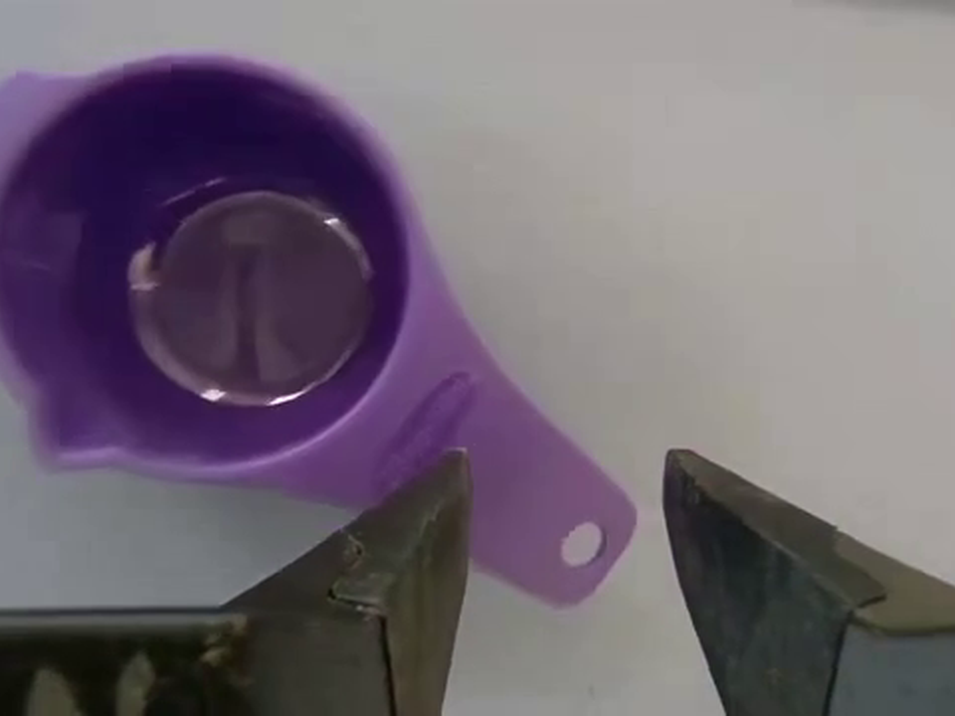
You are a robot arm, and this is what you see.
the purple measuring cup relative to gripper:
left by 0.09 m; up by 0.05 m; forward by 0.04 m
